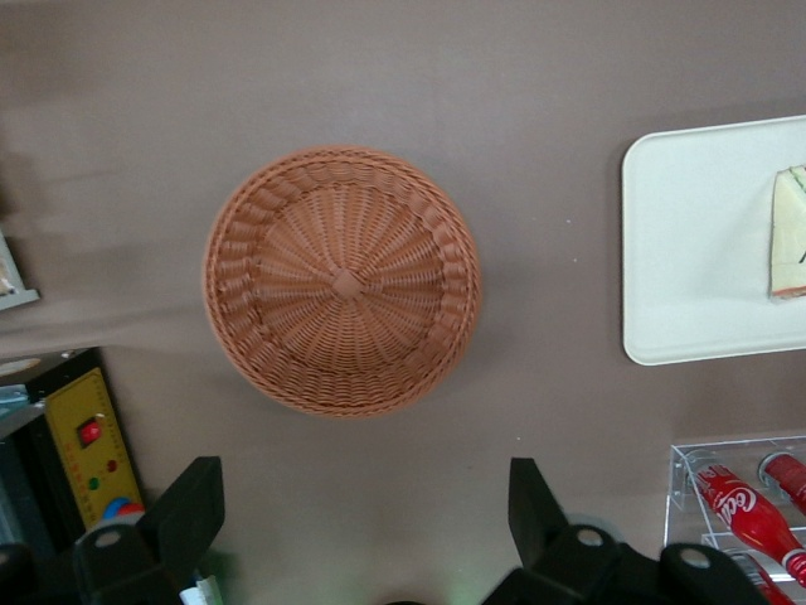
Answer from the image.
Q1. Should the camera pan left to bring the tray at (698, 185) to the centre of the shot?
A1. no

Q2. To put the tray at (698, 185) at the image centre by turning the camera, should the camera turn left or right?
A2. right

